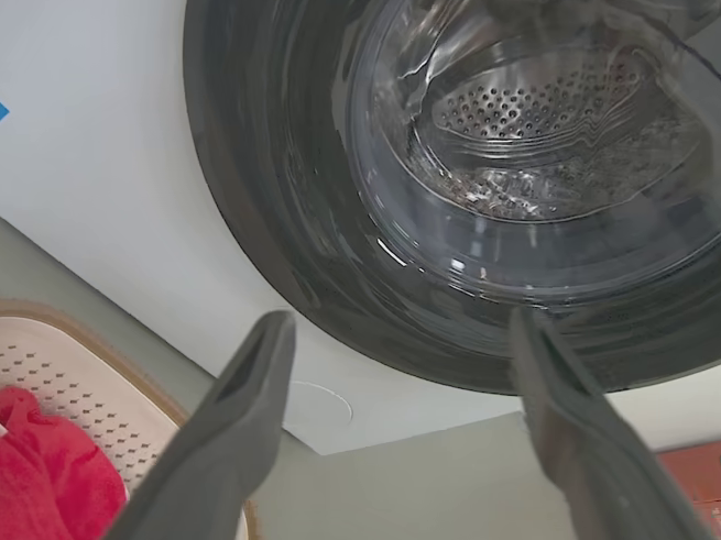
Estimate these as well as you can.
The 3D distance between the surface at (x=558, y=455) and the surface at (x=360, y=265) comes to 347 millimetres.
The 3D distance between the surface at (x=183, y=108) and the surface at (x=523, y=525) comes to 1086 millimetres.
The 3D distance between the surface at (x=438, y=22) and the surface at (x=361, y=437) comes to 508 millimetres.
